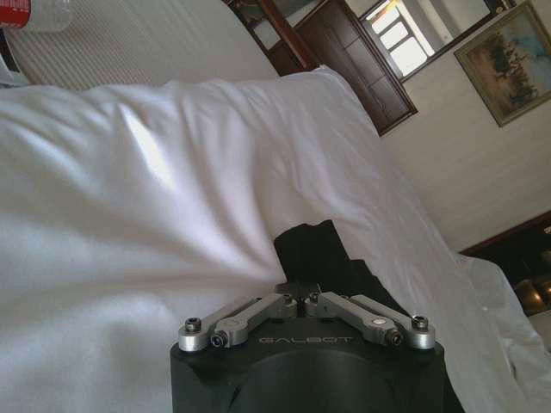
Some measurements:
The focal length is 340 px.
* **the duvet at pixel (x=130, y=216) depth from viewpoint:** 7 inches
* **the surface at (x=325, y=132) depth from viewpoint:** 25 inches
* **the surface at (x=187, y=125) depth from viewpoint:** 10 inches
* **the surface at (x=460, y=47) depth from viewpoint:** 114 inches
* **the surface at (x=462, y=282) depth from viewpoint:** 40 inches
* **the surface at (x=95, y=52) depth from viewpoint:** 19 inches
